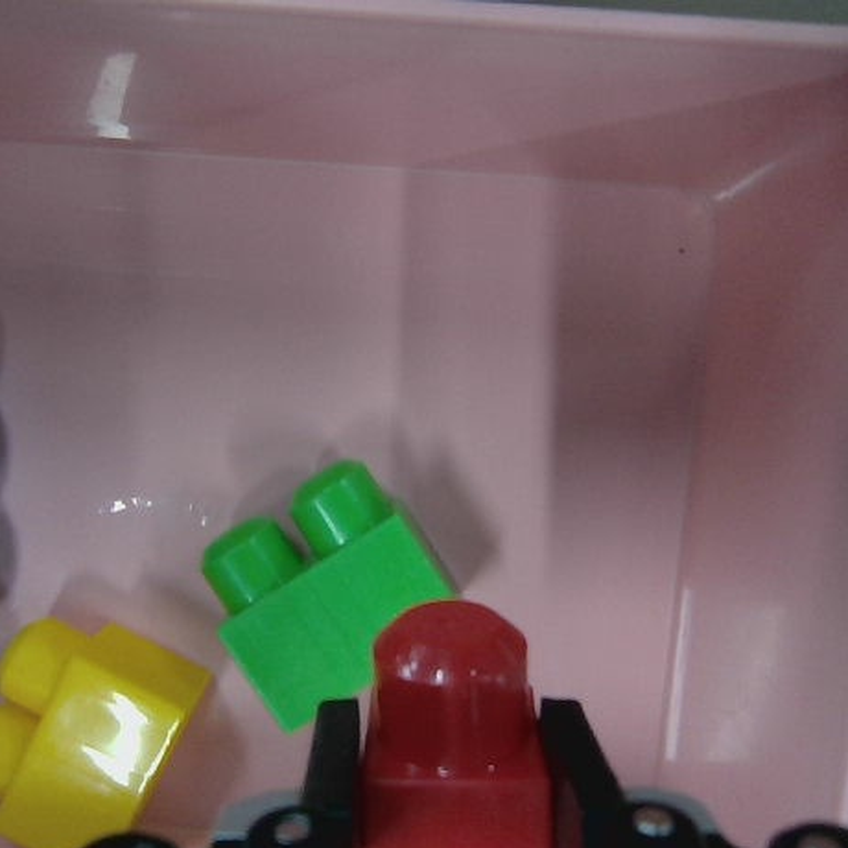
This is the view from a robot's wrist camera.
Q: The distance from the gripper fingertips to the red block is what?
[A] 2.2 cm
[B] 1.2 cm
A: A
